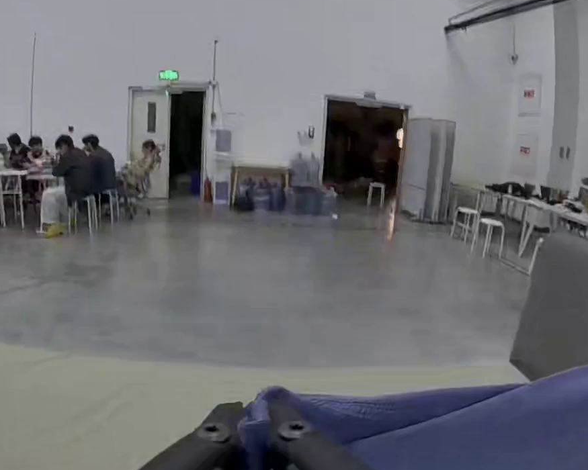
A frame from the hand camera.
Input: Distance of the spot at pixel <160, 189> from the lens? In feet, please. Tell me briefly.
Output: Estimated at 21.6 ft.
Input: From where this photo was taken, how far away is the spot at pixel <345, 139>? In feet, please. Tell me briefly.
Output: Depth: 23.7 ft.
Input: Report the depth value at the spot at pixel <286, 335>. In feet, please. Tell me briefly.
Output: Looks like 7.9 ft.
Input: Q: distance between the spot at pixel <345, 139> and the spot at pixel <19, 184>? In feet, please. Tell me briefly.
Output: The distance is about 18.5 ft.
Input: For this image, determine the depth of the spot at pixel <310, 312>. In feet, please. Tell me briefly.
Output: Estimated at 9.2 ft.
